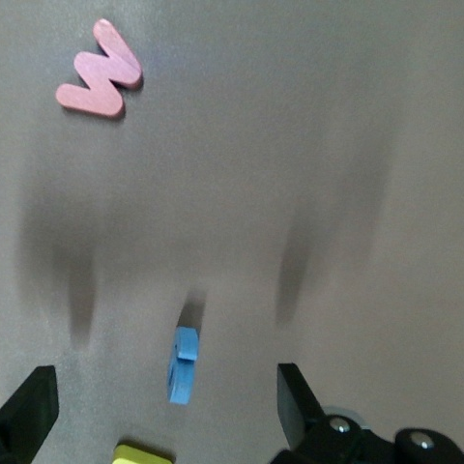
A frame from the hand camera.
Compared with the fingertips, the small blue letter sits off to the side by 7 mm right.
